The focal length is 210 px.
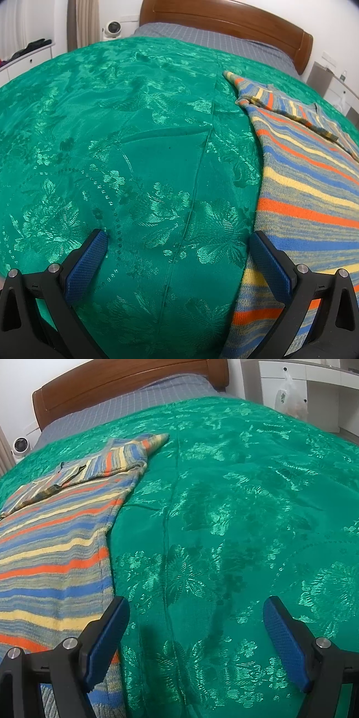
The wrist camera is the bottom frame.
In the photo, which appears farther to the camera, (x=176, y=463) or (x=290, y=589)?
(x=176, y=463)

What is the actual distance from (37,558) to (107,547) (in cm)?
10.0

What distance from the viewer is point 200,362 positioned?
1337mm

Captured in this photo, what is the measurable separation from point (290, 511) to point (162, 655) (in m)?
0.162

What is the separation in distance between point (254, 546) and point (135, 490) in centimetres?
16.8

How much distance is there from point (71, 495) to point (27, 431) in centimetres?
236.1

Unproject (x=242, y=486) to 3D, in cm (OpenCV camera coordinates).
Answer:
(6.9, -5.7, 22.5)

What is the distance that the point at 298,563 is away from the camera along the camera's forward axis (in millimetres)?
139

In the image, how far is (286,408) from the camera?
124.3 cm

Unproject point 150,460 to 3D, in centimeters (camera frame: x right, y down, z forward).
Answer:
(-5.0, -13.1, 34.5)

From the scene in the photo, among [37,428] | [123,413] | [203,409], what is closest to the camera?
[203,409]

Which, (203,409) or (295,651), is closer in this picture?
(295,651)

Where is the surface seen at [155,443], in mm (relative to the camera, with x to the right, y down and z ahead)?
(-50, -185, 390)

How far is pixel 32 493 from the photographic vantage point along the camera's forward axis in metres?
0.378

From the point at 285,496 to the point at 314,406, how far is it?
7.730 ft

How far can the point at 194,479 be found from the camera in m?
0.255

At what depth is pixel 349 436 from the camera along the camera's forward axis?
1.596m

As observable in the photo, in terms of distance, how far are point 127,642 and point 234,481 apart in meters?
0.200

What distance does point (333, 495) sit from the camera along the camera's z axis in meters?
0.172

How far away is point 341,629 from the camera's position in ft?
0.298

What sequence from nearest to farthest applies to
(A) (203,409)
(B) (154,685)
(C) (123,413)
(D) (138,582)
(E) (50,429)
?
(B) (154,685) < (D) (138,582) < (A) (203,409) < (C) (123,413) < (E) (50,429)

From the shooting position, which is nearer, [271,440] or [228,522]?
[228,522]

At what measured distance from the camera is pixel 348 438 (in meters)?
1.636
